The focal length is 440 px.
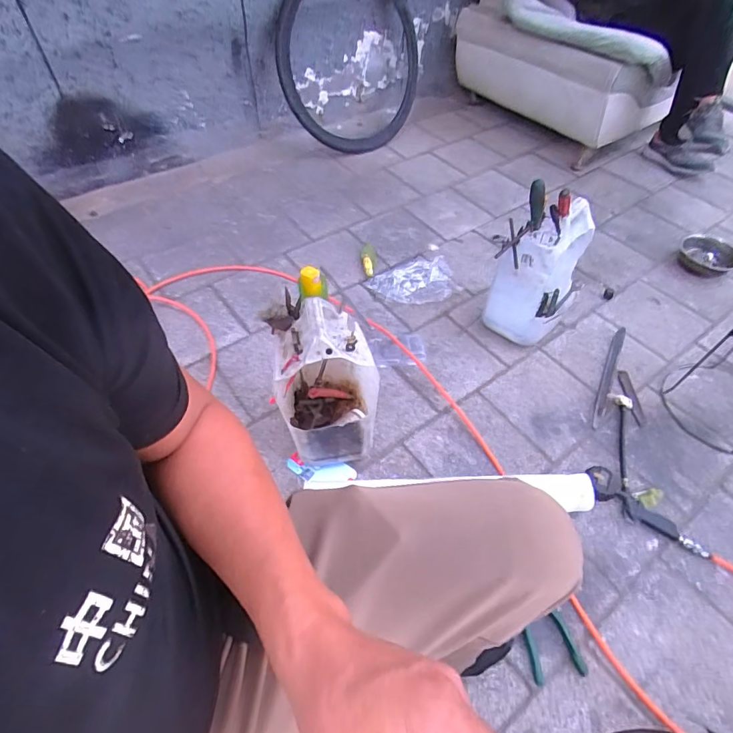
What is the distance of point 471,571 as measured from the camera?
1.316ft

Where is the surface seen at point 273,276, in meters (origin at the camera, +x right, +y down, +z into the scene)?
(-0.282, -0.274, 1.337)

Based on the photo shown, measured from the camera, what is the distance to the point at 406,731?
0.730 ft

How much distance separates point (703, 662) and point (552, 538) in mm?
675

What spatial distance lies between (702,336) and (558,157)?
1068 mm

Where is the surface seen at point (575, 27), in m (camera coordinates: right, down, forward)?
(0.708, -1.147, 1.496)

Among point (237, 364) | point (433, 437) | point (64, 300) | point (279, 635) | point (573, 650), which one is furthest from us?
point (237, 364)

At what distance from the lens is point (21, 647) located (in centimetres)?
17.6

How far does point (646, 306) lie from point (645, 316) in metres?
0.042

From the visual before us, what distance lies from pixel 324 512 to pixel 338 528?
0.022 m

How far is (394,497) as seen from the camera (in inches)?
17.23

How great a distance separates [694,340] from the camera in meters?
1.212

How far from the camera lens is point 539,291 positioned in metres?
1.075

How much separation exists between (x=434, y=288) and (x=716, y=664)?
102.7cm

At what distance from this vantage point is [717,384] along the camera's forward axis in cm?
111.4

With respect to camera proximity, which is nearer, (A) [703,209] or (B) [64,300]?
(B) [64,300]

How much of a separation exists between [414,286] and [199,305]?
24.88 inches

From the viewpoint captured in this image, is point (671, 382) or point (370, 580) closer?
point (370, 580)

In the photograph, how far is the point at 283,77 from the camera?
5.310 feet

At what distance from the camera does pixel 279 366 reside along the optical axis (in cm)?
83.5

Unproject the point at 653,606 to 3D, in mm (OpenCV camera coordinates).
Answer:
(534, 447, 824)

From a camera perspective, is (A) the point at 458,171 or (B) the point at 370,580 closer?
(B) the point at 370,580

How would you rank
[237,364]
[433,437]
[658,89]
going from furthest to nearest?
1. [658,89]
2. [237,364]
3. [433,437]
